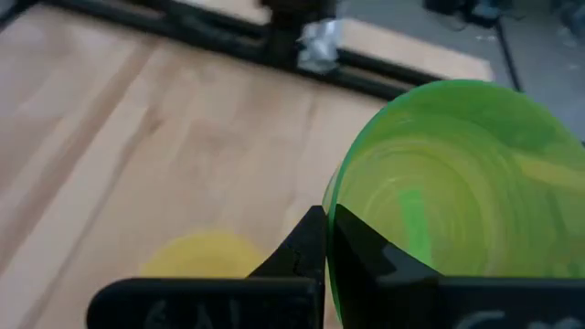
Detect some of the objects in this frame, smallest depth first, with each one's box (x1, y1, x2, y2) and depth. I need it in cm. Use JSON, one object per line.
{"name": "yellow plate", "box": [141, 232, 265, 278], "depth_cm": 29.6}
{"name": "black metal rail", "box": [48, 0, 441, 101], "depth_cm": 42.0}
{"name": "black metal rail", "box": [495, 18, 524, 92], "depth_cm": 223.6}

